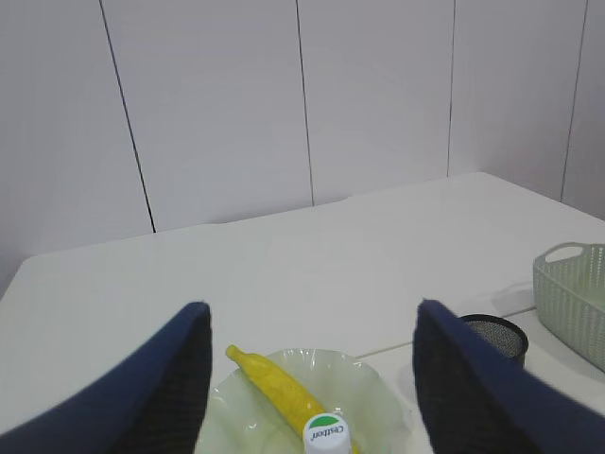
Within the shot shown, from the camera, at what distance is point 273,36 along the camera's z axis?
3.312 feet

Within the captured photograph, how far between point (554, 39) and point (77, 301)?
1.26m

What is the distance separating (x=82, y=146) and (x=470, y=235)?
32.58 inches

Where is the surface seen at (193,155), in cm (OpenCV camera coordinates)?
(-25.0, -12.7, 105.8)

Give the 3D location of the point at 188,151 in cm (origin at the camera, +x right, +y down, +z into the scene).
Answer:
(-25.9, -13.5, 105.2)

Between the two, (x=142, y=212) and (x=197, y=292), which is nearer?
(x=197, y=292)

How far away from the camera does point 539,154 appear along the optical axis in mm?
1337

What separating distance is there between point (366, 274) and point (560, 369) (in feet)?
1.10

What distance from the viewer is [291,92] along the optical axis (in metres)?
1.06

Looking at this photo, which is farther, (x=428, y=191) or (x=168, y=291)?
(x=428, y=191)

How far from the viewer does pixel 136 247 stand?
1.03 meters

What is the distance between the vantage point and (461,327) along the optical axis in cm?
10.2

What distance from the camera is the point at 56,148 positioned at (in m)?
0.98

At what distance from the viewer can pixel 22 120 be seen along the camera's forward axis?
0.94 meters

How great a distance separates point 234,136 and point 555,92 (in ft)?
2.87

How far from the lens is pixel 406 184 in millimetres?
1246

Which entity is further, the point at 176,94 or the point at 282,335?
the point at 176,94
